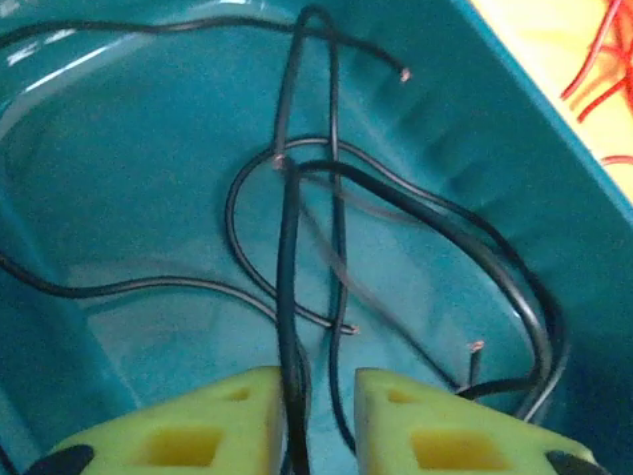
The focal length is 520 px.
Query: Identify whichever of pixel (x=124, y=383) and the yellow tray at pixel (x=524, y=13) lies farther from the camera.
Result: Out of pixel (x=124, y=383) and the yellow tray at pixel (x=524, y=13), the one further from the camera is the yellow tray at pixel (x=524, y=13).
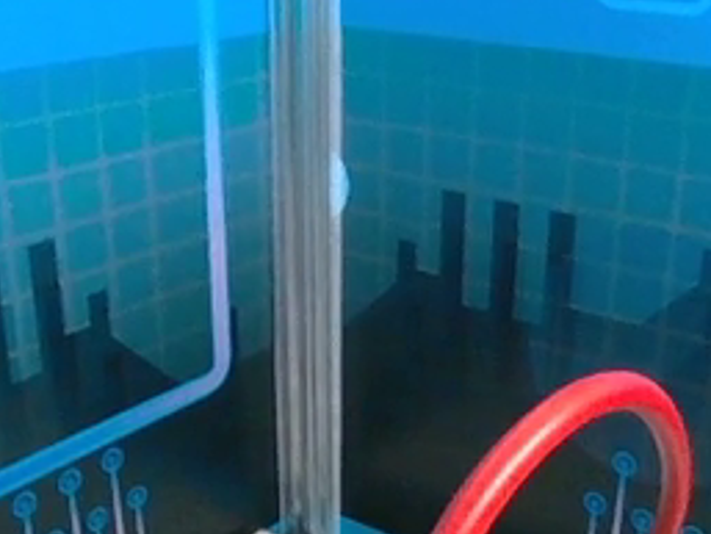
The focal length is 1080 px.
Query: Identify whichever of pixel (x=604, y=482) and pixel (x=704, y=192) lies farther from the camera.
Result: Out of pixel (x=604, y=482) and pixel (x=704, y=192), the one further from the camera is pixel (x=604, y=482).
